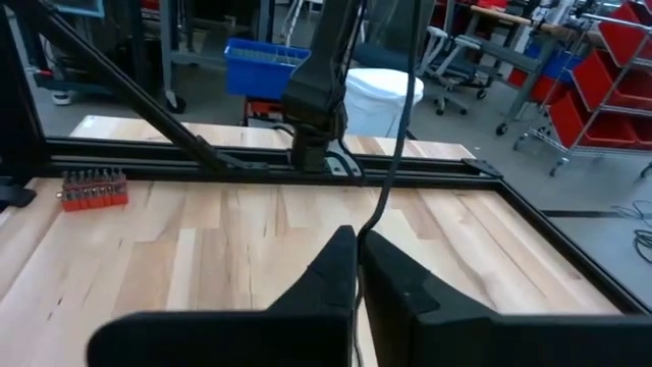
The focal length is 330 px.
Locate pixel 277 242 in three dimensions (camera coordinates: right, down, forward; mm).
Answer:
(-60, 69, 400)

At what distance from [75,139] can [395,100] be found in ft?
4.467

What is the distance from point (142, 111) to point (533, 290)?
53.3cm

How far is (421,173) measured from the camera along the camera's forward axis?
573 millimetres

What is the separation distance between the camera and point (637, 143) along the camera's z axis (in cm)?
263.3

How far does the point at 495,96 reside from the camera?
13.252ft

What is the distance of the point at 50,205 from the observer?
37.7cm

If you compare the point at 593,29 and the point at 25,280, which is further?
the point at 593,29

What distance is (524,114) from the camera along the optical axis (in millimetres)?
3297

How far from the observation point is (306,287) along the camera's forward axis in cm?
6.5

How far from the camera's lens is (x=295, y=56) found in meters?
1.975

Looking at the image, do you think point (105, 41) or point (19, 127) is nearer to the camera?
point (19, 127)

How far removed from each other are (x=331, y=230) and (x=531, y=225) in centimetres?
34.6

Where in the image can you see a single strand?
[380, 199]

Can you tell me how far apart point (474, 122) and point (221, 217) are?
11.032 feet

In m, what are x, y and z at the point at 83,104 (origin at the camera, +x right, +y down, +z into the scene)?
(-1.521, -0.502, 2.029)

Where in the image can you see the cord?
(363, 233)

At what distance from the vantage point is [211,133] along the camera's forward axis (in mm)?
581

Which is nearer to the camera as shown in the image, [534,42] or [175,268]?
[175,268]
